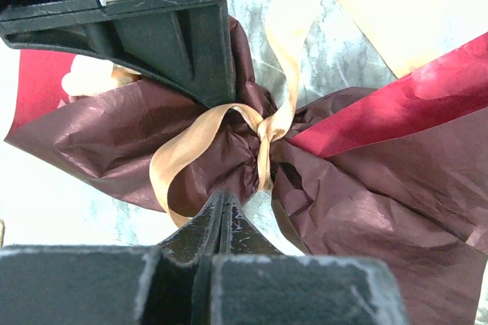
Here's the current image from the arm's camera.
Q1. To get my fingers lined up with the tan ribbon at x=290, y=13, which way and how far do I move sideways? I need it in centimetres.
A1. right: 3.8

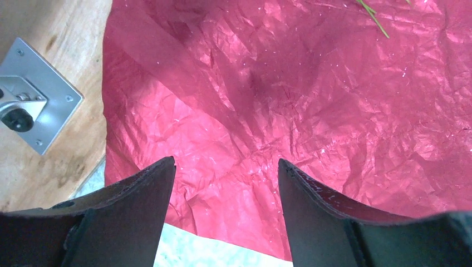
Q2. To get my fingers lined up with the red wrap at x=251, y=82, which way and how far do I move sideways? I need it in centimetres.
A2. right: 2.1

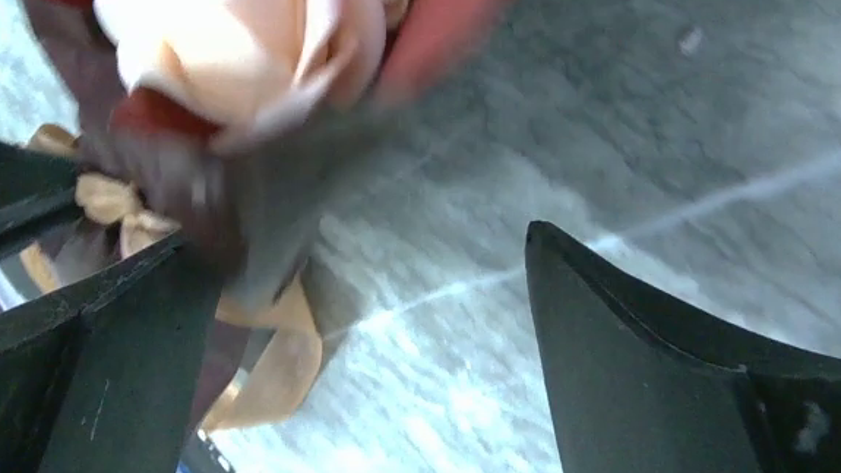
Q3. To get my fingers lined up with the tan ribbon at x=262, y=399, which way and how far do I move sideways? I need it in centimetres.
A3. left: 4.8

